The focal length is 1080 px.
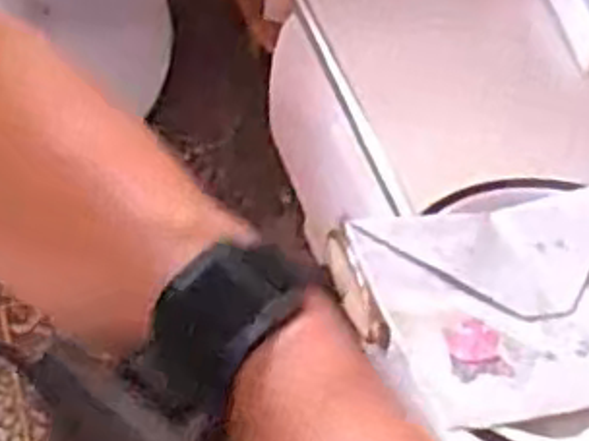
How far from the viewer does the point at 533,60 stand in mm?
858

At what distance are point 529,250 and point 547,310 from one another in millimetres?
47

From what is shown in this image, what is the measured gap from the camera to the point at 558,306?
632 mm

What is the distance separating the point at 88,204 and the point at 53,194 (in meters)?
0.012

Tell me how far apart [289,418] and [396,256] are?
34.6cm

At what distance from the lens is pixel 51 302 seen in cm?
36.0

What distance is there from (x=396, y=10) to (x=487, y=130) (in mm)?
120

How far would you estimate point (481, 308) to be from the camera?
620 millimetres

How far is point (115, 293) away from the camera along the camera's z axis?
1.122 feet

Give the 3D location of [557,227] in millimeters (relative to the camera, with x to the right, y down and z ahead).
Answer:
(159, 5, 675)

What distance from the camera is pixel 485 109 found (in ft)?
2.885

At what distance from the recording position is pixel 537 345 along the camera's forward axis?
0.610m

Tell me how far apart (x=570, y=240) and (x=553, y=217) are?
0.018 m

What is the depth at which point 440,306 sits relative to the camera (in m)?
0.615

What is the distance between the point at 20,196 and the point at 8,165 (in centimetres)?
1.1

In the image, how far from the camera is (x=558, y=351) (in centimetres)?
60.9

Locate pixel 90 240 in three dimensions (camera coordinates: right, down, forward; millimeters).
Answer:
(-65, 6, 338)

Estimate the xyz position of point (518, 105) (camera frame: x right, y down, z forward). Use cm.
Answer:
(17.3, -8.8, 87.1)
